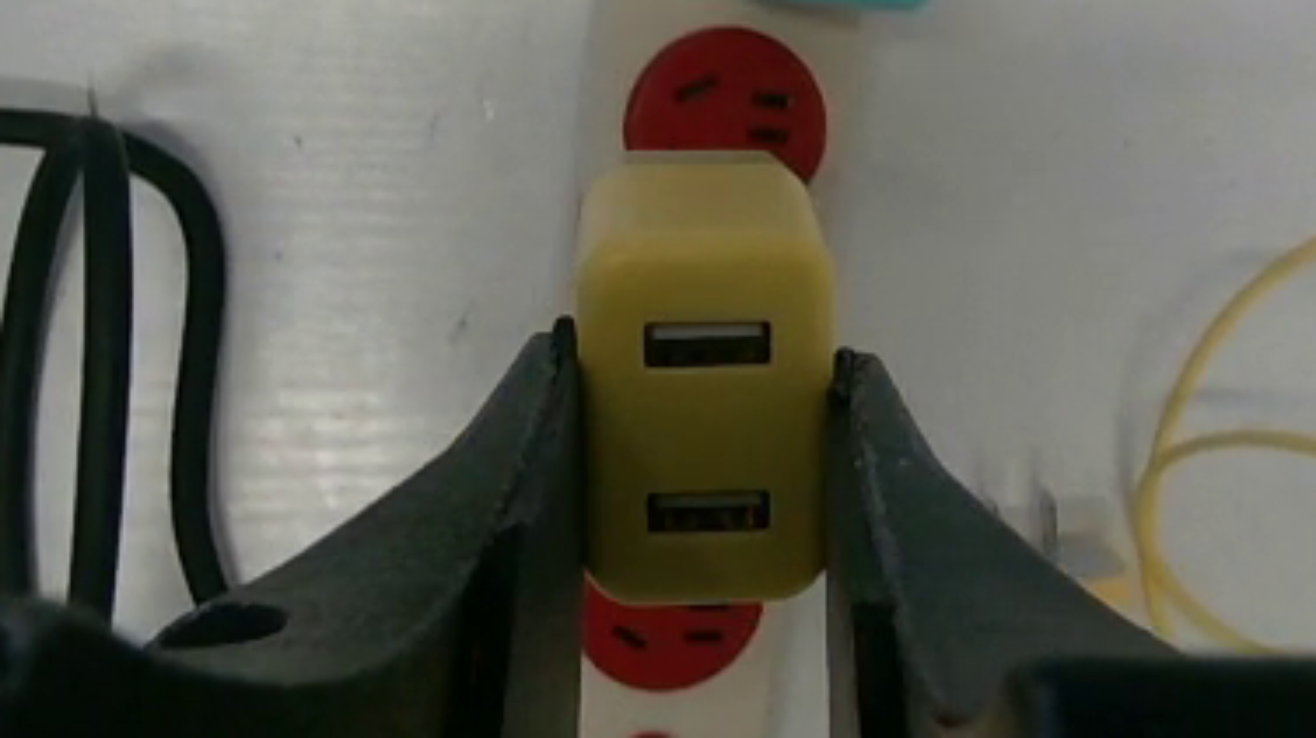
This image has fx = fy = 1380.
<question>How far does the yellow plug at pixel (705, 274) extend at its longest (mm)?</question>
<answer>47 mm</answer>
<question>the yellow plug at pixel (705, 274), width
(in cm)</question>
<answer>2.3 cm</answer>
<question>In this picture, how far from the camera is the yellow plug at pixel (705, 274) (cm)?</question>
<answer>13.1 cm</answer>
